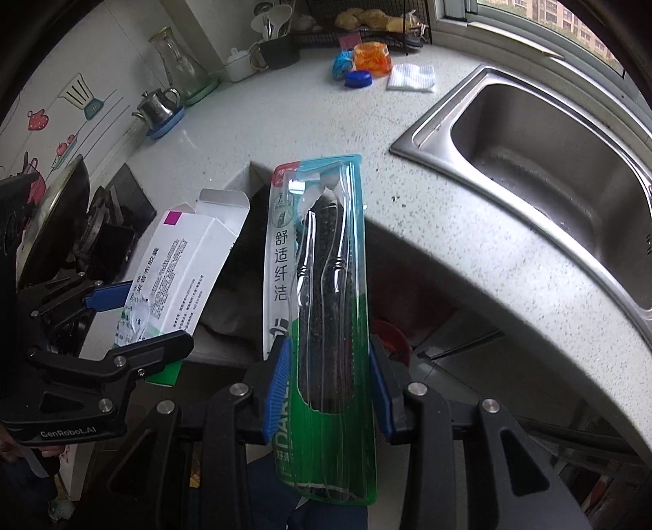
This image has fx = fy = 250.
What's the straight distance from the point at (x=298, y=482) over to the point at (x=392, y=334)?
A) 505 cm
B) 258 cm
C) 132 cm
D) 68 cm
D)
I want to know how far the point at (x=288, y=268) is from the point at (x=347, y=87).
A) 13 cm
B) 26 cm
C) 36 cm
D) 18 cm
C)
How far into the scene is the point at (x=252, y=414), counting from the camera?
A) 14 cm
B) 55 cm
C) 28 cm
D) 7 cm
D)
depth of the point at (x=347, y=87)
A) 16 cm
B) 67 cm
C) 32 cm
C)
